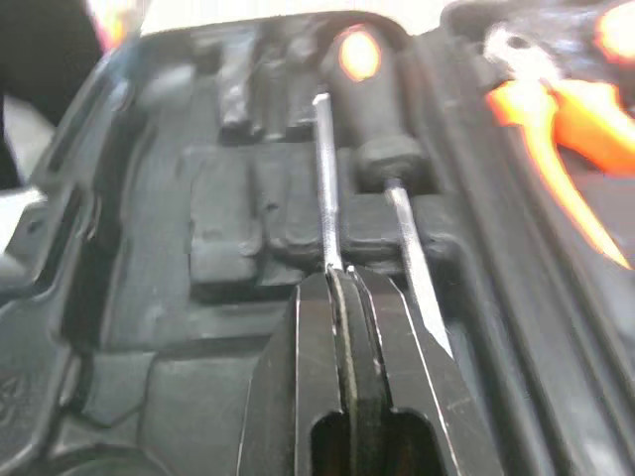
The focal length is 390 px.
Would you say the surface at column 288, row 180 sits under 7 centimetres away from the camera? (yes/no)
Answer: no
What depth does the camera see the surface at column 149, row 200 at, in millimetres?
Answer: Its depth is about 159 millimetres.
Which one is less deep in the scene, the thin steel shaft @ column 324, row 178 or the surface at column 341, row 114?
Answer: The thin steel shaft @ column 324, row 178 is closest.
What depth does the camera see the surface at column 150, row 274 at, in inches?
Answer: It's about 5.3 inches away.
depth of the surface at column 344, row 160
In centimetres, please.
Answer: About 13.0 centimetres.
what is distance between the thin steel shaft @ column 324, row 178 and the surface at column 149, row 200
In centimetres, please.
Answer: roughly 8.0 centimetres
